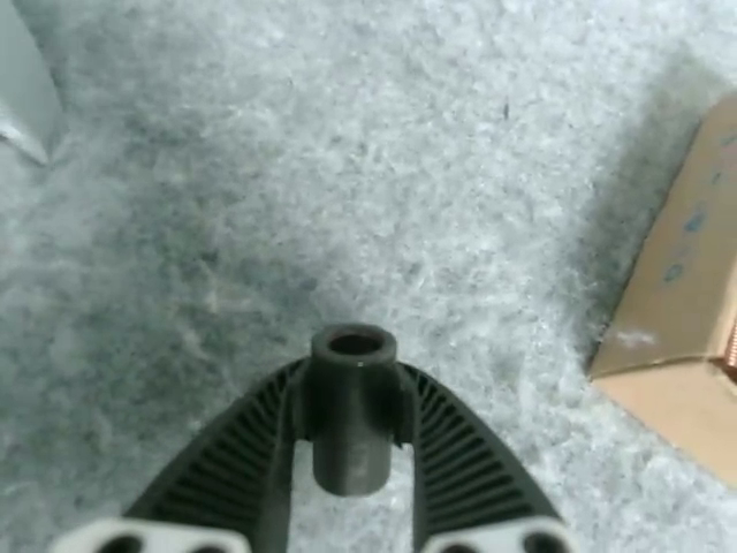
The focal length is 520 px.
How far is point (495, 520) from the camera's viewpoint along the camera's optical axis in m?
0.080

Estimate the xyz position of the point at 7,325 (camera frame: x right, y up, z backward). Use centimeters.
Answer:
(-9.6, -1.2, -13.3)

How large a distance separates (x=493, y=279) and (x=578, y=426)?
0.055m

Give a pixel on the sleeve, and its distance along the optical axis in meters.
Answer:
(351,427), 0.113 meters

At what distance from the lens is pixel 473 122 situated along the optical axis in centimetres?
19.5

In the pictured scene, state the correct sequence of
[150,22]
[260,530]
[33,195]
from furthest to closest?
[150,22], [33,195], [260,530]

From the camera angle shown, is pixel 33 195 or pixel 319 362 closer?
pixel 319 362

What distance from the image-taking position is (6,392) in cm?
12.8

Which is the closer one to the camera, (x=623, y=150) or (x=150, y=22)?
(x=150, y=22)

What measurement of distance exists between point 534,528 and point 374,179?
0.124 m

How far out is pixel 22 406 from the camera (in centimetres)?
12.8

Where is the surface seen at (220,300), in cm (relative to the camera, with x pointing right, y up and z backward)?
(-4.6, -0.7, -14.9)

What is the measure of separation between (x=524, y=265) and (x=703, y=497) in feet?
0.317

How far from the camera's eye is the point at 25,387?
0.130 metres

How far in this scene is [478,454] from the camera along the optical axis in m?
0.094

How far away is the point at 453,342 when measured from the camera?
0.539ft

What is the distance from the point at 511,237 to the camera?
0.184m

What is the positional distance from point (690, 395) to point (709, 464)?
1.75 inches
